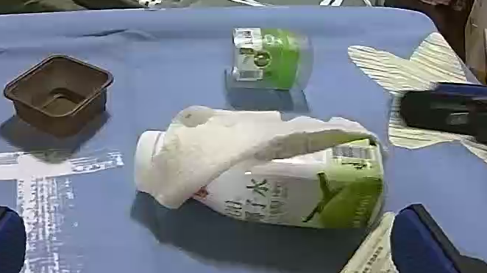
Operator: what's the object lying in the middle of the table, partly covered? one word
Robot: Bottle
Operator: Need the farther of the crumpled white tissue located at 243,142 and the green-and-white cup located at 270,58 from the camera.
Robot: green-and-white cup
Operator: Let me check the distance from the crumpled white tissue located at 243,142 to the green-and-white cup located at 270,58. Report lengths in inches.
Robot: 5.3
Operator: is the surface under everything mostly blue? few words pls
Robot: Yes, mostly blue
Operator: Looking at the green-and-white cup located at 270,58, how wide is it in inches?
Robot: 2.6
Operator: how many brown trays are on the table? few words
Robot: Just one
